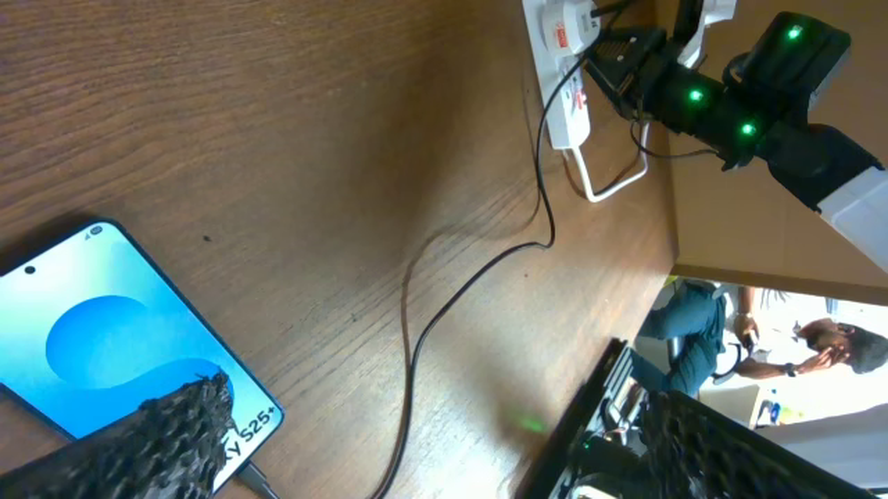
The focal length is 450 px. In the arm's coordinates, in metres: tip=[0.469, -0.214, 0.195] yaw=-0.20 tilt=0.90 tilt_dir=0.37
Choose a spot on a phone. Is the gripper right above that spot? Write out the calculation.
Phone: pixel (108, 340)
Going straight down, the gripper lands at: (164, 307)
Gap right in the picture ≈ -0.023 m
Gap up in the picture ≈ -0.014 m
Picture right, in the arm's axes = (cos(yaw), sin(yaw)) = (cos(-0.20), sin(-0.20)) = (0.980, -0.199)
Picture up, in the arm's axes = (-sin(yaw), cos(yaw)) = (0.199, 0.980)
Move = gap right · picture right + gap up · picture up = -0.023 · (0.980, -0.199) + (-0.014) · (0.199, 0.980) = (-0.025, -0.009) m
Goal = tip + move = (0.469, -0.214) + (-0.025, -0.009) = (0.444, -0.223) m
Length of the move = √((-0.025)² + (-0.009)²) = 0.027 m
Lined up (within 0.02 m)? 0.027 ≥ 0.02, so no
